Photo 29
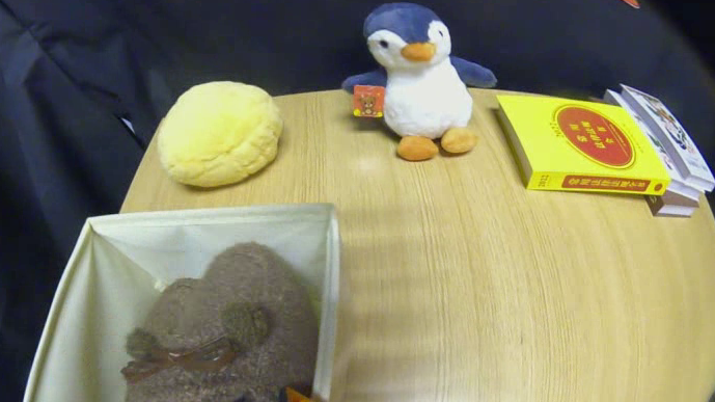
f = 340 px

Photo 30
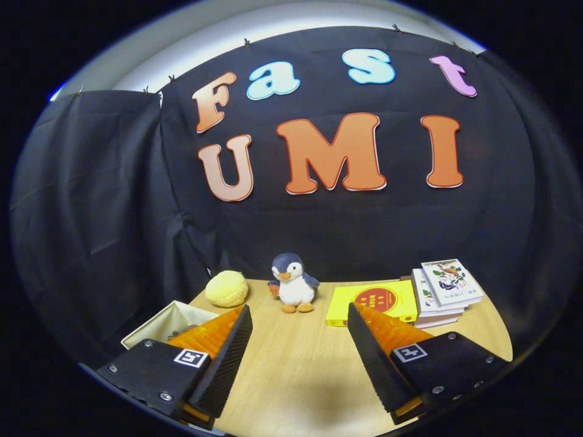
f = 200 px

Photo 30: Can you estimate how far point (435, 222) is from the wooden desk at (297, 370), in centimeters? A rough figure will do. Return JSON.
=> {"estimate_cm": 69}
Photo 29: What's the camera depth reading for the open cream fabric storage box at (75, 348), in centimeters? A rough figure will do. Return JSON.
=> {"estimate_cm": 16}
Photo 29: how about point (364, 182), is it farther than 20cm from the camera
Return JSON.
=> {"estimate": true}
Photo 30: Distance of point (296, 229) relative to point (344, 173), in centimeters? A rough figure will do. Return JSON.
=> {"estimate_cm": 32}
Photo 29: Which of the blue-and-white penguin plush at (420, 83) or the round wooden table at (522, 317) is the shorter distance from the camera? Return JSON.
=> {"estimate": "round wooden table"}
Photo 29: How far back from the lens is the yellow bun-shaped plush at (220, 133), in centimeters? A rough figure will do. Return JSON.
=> {"estimate_cm": 35}
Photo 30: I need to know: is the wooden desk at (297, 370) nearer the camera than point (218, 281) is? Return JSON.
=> {"estimate": true}
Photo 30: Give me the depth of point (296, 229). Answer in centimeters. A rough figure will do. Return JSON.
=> {"estimate_cm": 80}
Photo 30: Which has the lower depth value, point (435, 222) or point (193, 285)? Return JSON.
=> {"estimate": "point (435, 222)"}
